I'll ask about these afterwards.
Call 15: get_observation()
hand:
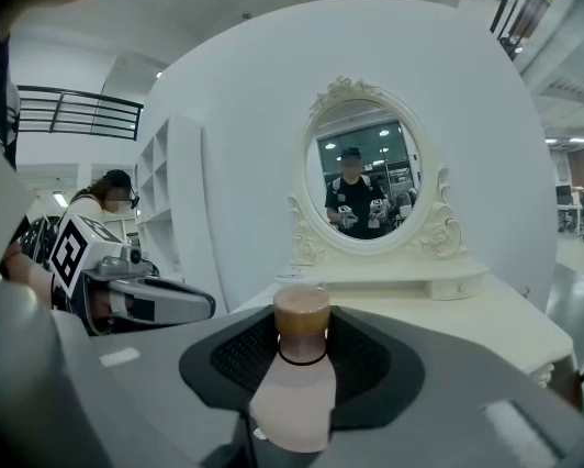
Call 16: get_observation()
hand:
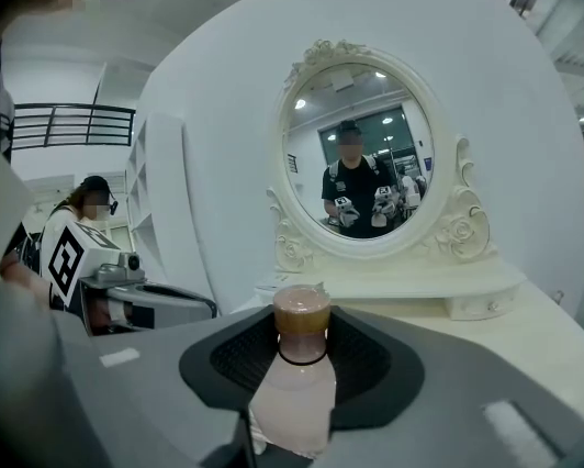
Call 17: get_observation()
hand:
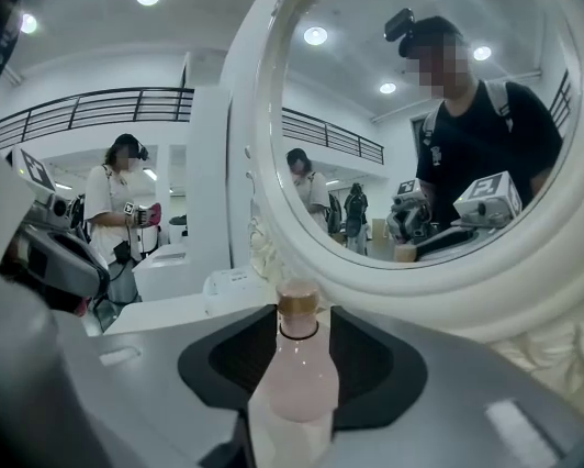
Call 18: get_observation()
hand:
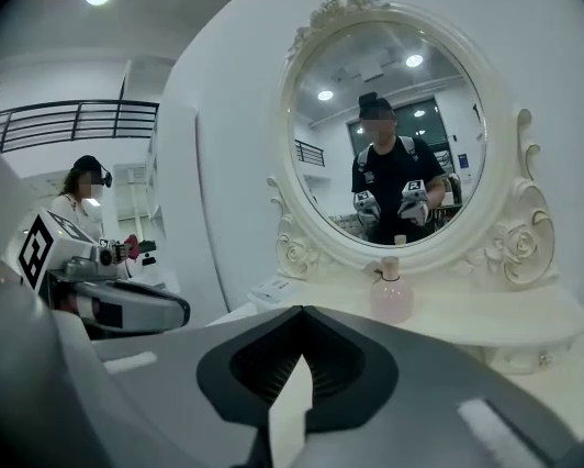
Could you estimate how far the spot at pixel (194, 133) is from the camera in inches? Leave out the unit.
35.5
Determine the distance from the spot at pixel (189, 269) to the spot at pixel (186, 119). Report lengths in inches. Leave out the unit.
36.7
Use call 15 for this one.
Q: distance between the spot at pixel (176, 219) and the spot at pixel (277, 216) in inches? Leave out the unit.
24.5
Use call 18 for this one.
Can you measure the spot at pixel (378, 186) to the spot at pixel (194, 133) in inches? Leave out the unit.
44.8
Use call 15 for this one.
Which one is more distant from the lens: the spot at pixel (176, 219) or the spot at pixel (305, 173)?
spot at pixel (176, 219)
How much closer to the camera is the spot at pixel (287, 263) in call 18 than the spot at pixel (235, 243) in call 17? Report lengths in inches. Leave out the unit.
18.1
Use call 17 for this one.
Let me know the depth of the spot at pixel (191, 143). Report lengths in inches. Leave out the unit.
33.7
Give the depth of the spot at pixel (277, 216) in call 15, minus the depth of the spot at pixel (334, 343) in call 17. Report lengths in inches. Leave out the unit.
27.9
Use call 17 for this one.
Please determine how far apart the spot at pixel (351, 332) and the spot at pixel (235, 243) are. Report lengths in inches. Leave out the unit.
37.6
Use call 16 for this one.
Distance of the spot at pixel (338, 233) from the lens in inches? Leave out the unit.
20.0
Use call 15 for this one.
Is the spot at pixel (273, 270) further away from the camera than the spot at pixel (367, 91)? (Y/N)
Y
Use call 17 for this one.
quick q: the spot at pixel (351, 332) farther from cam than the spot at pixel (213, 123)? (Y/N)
N
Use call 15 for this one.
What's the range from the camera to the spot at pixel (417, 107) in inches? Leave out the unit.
15.7
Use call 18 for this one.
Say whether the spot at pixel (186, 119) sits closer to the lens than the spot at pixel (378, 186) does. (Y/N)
N
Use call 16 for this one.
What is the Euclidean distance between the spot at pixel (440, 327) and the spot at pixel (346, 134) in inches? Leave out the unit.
22.4
